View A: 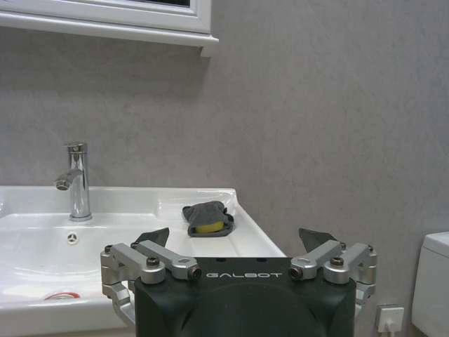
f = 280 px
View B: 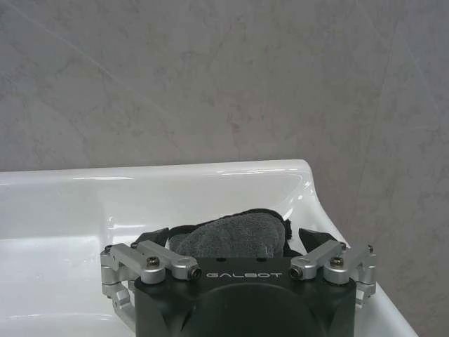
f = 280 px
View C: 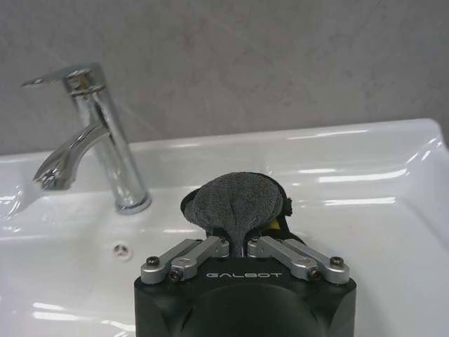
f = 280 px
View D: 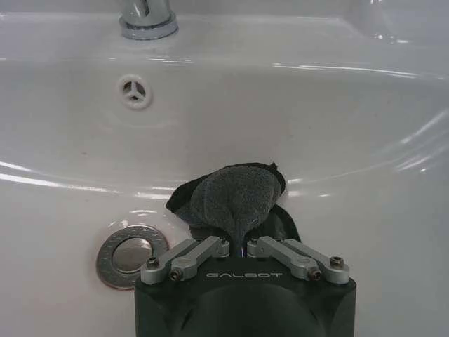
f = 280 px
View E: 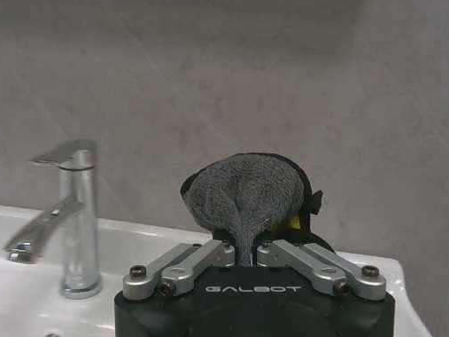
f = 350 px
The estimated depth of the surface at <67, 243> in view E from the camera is 412 millimeters.
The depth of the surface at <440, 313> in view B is 465 millimeters.
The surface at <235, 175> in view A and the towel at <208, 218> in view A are 221 millimeters apart.
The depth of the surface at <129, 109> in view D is 247 millimeters.
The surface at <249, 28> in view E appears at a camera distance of 415 millimeters.
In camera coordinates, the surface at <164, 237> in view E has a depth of 467 millimeters.
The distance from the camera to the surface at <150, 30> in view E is 424 millimeters.
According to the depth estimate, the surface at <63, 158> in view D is 282 millimeters from the camera.
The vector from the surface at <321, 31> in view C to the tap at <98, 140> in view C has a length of 283 millimeters.
